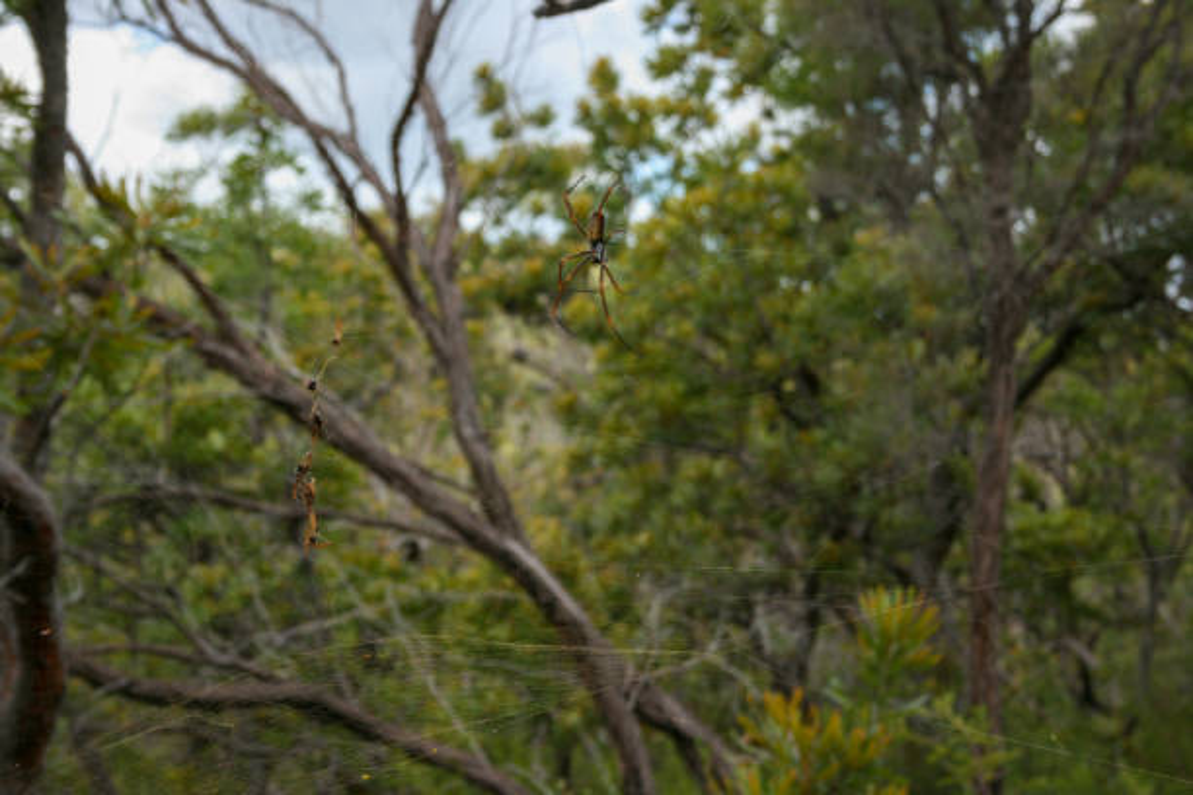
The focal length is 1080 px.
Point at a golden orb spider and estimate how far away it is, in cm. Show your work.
Position in the image: (589, 256)
Edge pixels: (583, 178), (615, 336)
Size in pixels = √((615 - 583)² + (336 - 178)²) = 161 px
True size ≈ 10.0 cm
Depth = focal length × true size / size in pixels = 1080 × 10.0 / 161 = 67.1 cm
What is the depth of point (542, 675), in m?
0.658
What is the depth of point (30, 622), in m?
0.931
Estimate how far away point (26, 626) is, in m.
0.938
